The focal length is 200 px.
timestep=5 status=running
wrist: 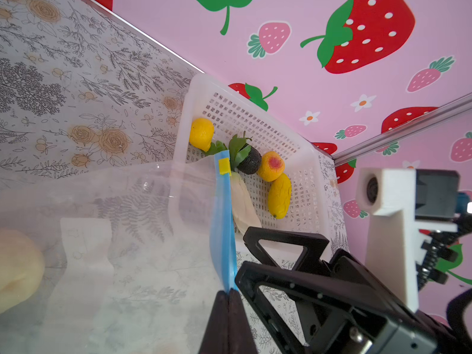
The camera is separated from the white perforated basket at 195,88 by 32.4 cm.
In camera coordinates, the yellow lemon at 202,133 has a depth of 37.4 cm.
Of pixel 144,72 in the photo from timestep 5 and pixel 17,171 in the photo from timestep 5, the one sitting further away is pixel 144,72 in the photo from timestep 5.
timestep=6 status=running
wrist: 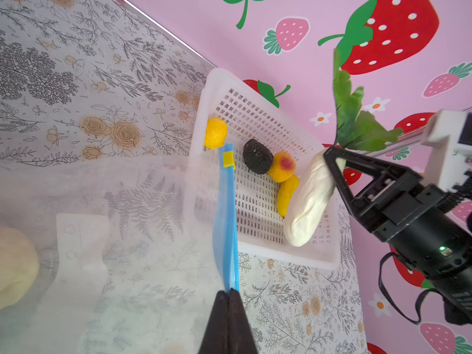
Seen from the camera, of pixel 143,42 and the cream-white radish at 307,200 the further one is pixel 143,42.
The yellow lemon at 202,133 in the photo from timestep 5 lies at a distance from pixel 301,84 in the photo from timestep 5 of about 34.9 cm.
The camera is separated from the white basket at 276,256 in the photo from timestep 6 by 29.6 cm.
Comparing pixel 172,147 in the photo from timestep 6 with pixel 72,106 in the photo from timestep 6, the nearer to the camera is pixel 72,106 in the photo from timestep 6.
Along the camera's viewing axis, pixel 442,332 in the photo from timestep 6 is 52.2 cm out.
